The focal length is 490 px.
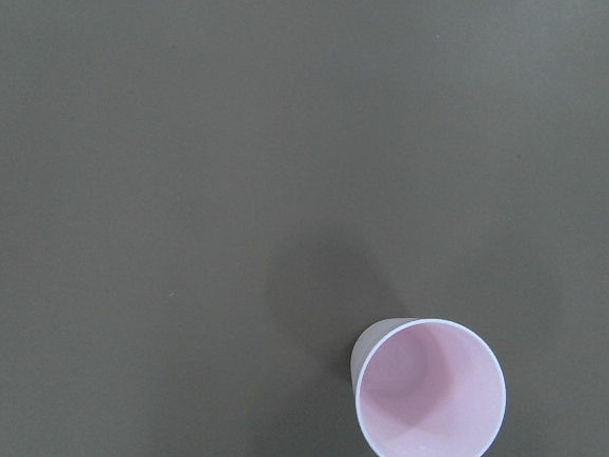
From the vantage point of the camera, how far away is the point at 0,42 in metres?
0.321

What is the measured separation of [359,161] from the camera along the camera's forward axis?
33.1 centimetres

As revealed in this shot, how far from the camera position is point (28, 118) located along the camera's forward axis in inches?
12.56

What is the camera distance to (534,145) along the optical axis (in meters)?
0.338

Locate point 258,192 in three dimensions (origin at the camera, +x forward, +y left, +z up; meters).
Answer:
(0.325, 0.031, 0.024)

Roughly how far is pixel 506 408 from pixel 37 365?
303 mm

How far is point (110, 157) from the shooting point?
0.320m

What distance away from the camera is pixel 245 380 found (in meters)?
0.315

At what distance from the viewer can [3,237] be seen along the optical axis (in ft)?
1.027

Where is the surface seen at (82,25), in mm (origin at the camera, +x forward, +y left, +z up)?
(326, 147, 134)

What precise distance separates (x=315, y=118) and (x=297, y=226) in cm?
7.5

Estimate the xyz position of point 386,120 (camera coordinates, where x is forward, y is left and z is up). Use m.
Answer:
(0.334, -0.056, 0.074)

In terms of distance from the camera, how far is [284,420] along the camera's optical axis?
1.033 ft

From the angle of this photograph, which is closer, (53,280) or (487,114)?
(53,280)

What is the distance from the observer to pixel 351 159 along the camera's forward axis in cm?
33.0

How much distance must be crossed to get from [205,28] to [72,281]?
7.38 inches

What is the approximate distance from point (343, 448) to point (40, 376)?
196 mm

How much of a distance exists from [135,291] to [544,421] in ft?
0.927

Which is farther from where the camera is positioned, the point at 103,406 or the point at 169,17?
the point at 169,17

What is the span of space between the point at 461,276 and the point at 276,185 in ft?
0.455
